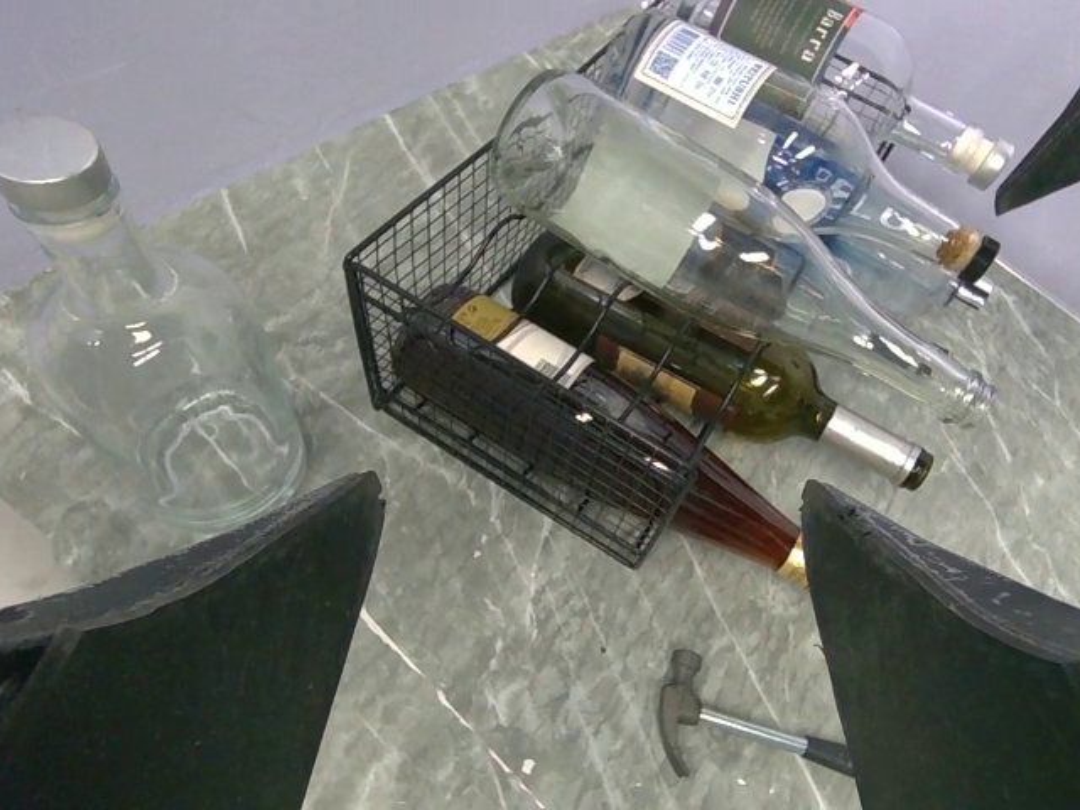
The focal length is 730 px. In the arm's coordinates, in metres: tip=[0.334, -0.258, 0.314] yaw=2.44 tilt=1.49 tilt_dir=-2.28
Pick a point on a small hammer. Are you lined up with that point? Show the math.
Small hammer: pixel (682, 712)
Spot straight below the gripper: (510, 748)
Offset right in the picture ≈ 0.092 m
Offset up in the picture ≈ 0.020 m
Picture right, in the arm's axes = (cos(yaw), sin(yaw)) = (cos(2.44), sin(2.44)) = (-0.764, 0.645)
Picture up, in the arm's axes = (-sin(yaw), cos(yaw)) = (-0.645, -0.764)
Move = offset right · picture right + offset up · picture up = 0.092 · (-0.764, 0.645) + 0.020 · (-0.645, -0.764) = (-0.083, 0.044) m
Target = tip + move = (0.334, -0.258) + (-0.083, 0.044) = (0.251, -0.214) m
Length of the move = √((-0.083)² + 0.044²) = 0.094 m
Lined up (within 0.02 m)? 0.094 ≥ 0.02, so no
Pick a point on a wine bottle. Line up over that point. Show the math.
Wine bottle: pixel (623, 333)
Spot straight below the gripper: (510, 748)
Offset right in the picture ≈ 0.045 m
Offset up in the picture ≈ 0.235 m
Picture right, in the arm's axes = (cos(yaw), sin(yaw)) = (cos(2.44), sin(2.44)) = (-0.764, 0.645)
Picture up, in the arm's axes = (-sin(yaw), cos(yaw)) = (-0.645, -0.764)
Move = offset right · picture right + offset up · picture up = 0.045 · (-0.764, 0.645) + 0.235 · (-0.645, -0.764) = (-0.186, -0.151) m
Target = tip + move = (0.334, -0.258) + (-0.186, -0.151) = (0.148, -0.409) m
Length of the move = √((-0.186)² + (-0.151)²) = 0.240 m
Lined up already (within 0.02 m)? 0.240 ≥ 0.02, so no
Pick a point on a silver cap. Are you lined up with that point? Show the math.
Silver cap: pixel (41, 156)
Spot straight below the gripper: (510, 748)
Offset right in the picture ≈ -0.180 m
Offset up in the picture ≈ 0.131 m
Picture right, in the arm's axes = (cos(yaw), sin(yaw)) = (cos(2.44), sin(2.44)) = (-0.764, 0.645)
Picture up, in the arm's axes = (-sin(yaw), cos(yaw)) = (-0.645, -0.764)
Move = offset right · picture right + offset up · picture up = -0.180 · (-0.764, 0.645) + 0.131 · (-0.645, -0.764) = (0.053, -0.216) m
Target = tip + move = (0.334, -0.258) + (0.053, -0.216) = (0.387, -0.474) m
Length of the move = √(0.053² + (-0.216)²) = 0.222 m
Lined up (within 0.02 m)? 0.222 ≥ 0.02, so no
